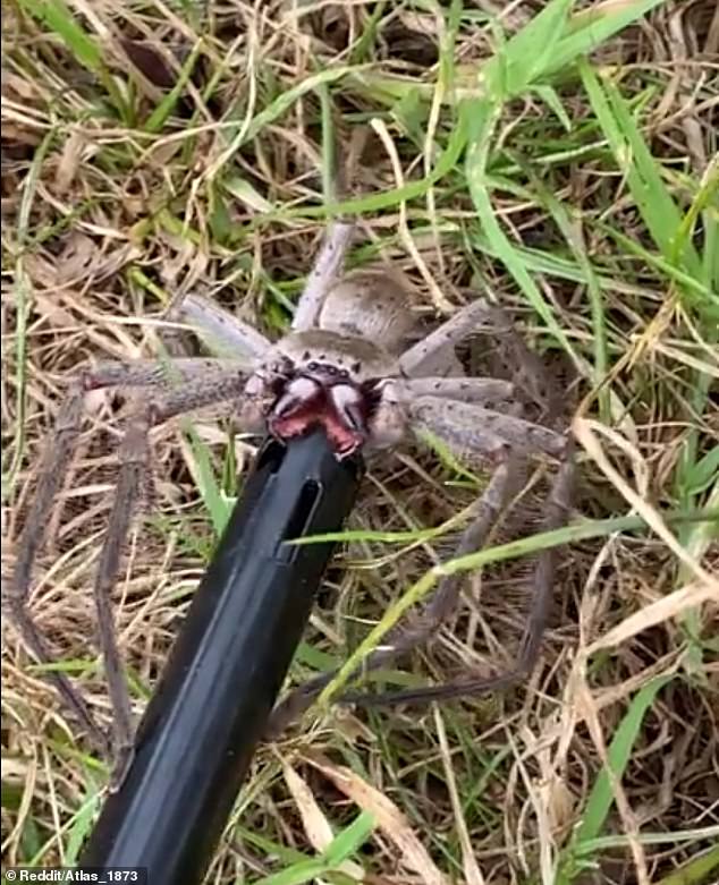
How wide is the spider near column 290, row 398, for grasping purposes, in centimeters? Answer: roughly 5.8 cm
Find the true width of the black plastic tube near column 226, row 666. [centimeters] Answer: roughly 1.1 cm
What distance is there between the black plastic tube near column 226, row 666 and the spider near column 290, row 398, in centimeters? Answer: roughly 2.9 cm
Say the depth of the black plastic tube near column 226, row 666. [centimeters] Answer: roughly 23.0 cm
